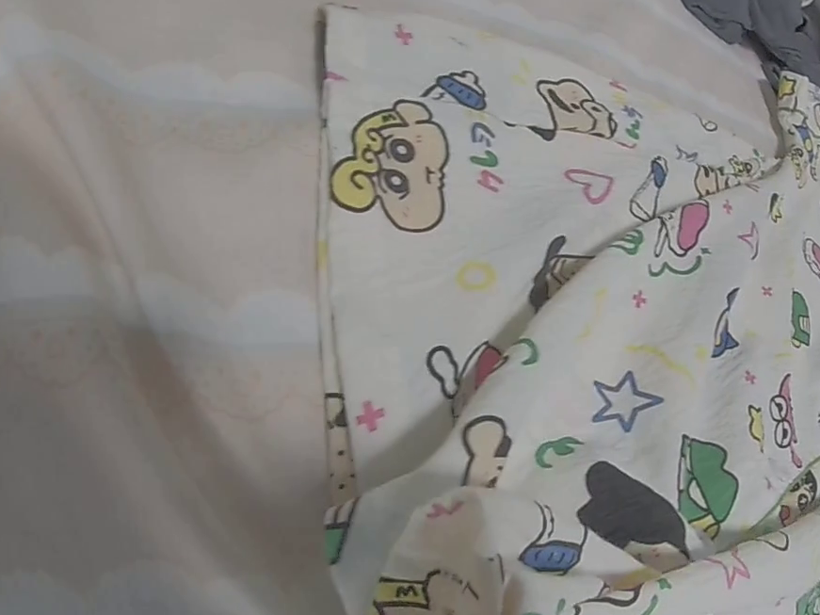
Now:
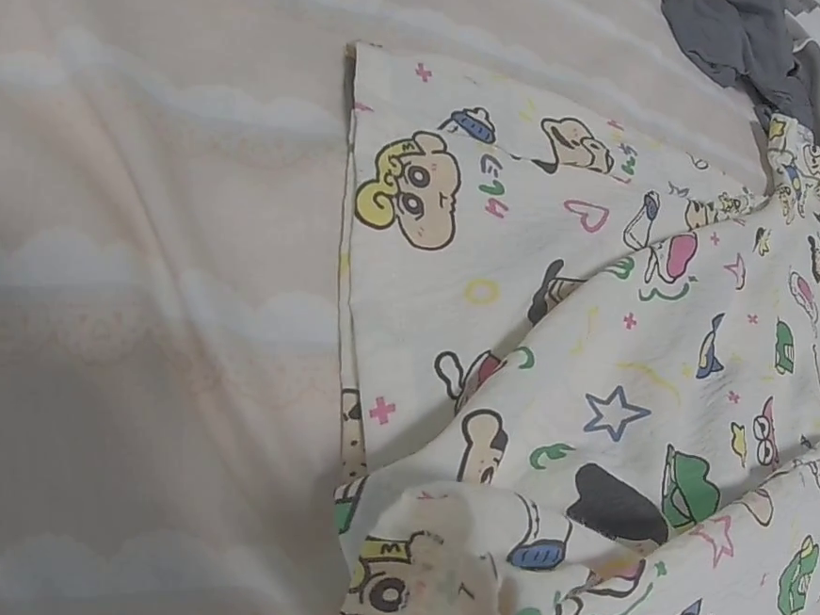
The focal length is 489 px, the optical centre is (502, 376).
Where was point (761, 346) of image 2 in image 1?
[776, 319]
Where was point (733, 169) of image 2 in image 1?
[743, 131]
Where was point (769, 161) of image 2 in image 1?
[780, 121]
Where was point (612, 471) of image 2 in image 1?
[623, 467]
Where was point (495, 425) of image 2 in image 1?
[499, 432]
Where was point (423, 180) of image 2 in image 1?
[407, 154]
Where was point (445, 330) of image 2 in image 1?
[437, 320]
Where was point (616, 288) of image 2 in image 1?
[623, 265]
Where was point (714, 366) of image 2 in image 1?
[728, 344]
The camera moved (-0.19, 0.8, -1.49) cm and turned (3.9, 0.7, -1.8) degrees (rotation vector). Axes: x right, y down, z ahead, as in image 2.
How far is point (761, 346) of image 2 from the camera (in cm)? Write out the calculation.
Match in image 1: (776, 319)
Lens distortion: too large to triangulate
Estimated depth ≈ 28.9 cm
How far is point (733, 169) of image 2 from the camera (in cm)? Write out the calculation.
Match in image 1: (743, 131)
Lens distortion: too large to triangulate
Estimated depth ≈ 35.4 cm
